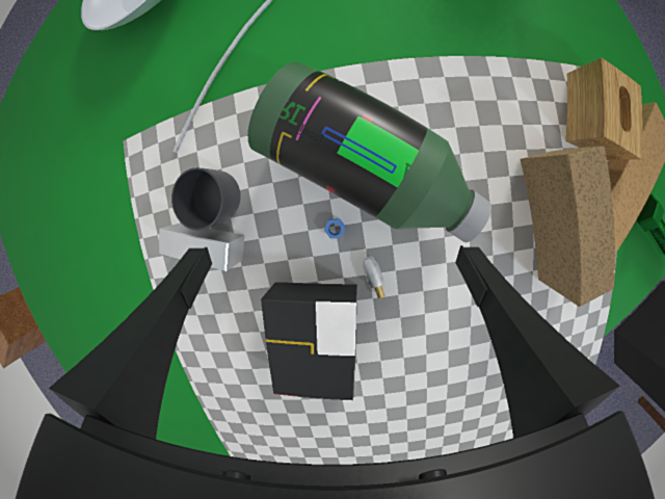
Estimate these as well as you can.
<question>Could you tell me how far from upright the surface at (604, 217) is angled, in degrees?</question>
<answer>90 degrees</answer>
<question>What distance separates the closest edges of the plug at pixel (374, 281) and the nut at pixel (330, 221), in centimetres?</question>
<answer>2.2 cm</answer>
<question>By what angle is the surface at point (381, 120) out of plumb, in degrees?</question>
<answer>59 degrees</answer>
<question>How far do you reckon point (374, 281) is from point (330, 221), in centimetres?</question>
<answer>5.1 cm</answer>
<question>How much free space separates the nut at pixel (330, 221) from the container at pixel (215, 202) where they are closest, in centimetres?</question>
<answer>6.6 cm</answer>
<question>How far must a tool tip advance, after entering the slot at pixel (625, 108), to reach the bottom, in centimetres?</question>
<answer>1.0 cm</answer>
